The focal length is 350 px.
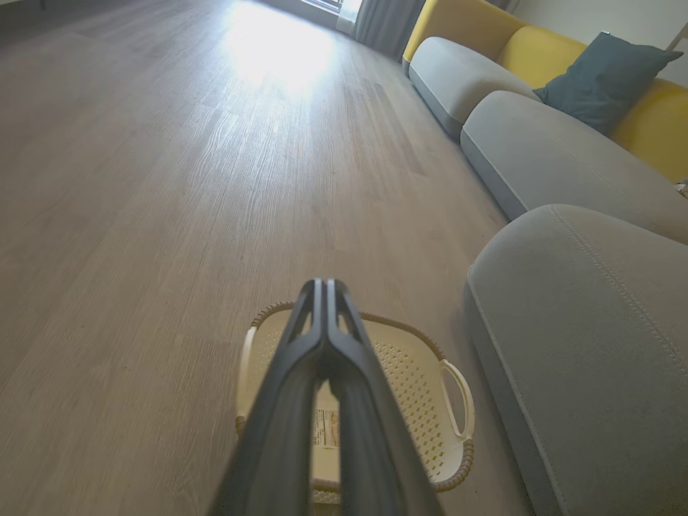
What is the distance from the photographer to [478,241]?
114.0cm

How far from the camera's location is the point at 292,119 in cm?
129.6

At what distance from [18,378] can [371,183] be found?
3.197ft

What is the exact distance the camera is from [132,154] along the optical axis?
82.2cm

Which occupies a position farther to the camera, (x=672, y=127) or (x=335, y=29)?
(x=335, y=29)

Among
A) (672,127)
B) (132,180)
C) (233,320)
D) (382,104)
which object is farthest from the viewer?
(382,104)

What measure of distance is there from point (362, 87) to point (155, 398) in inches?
76.07

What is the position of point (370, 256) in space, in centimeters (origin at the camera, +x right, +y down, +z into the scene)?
(6.4, -0.5, 87.7)

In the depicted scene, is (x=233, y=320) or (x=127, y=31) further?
(x=127, y=31)

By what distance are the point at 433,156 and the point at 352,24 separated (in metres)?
2.157

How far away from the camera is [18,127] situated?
0.745 meters

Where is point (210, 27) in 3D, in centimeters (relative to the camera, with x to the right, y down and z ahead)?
(-71.7, -123.7, 179.4)

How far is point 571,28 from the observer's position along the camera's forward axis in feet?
7.055

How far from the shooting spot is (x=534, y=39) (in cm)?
205.4

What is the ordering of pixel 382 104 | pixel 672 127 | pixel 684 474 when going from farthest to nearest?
pixel 382 104
pixel 672 127
pixel 684 474

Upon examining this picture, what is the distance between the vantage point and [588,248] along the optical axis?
1.805ft

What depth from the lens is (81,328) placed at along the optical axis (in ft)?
1.653

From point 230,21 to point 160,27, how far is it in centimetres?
62.7

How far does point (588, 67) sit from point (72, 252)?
201.8cm

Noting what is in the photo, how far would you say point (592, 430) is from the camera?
1.473 feet

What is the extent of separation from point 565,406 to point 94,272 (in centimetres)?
75.5

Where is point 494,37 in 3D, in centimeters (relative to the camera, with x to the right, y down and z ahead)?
(101.1, -148.1, 229.4)

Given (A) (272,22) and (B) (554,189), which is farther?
(A) (272,22)
